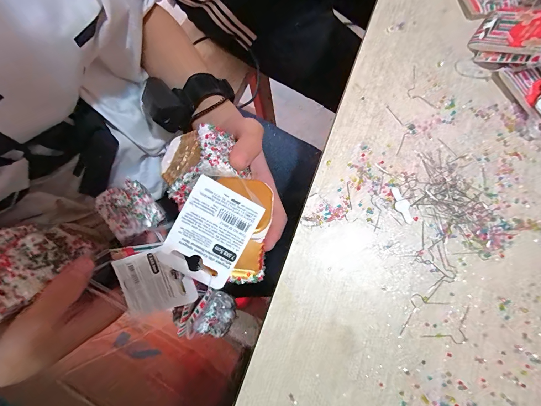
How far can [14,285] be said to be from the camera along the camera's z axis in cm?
17.7

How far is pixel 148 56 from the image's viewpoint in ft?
1.082

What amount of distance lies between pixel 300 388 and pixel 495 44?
1.076 ft

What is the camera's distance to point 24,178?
9.29 inches

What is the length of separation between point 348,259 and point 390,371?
82 mm

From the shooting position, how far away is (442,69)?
0.815ft

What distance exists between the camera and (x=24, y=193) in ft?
0.785

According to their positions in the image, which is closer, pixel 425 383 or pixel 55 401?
pixel 425 383

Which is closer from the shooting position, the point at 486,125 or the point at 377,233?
the point at 377,233

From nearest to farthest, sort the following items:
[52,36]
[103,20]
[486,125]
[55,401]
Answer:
[52,36] → [103,20] → [486,125] → [55,401]

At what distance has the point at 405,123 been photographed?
23.5cm

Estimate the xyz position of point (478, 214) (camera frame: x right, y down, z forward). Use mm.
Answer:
(167, 10, 218)

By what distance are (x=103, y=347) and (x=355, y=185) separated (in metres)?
0.441

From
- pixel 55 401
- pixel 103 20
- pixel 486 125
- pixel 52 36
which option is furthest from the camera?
pixel 55 401

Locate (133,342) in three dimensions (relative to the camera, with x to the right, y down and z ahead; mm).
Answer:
(-237, 241, 462)

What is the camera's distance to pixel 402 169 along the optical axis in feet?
0.738

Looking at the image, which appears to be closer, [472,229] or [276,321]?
[276,321]

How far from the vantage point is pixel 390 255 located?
20.9cm

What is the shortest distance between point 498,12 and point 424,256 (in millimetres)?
237

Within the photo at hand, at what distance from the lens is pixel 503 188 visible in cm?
22.4

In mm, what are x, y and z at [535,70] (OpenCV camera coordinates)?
(229, -114, 236)

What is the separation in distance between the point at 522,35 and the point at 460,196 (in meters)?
0.152

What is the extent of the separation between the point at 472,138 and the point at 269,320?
22.7 cm
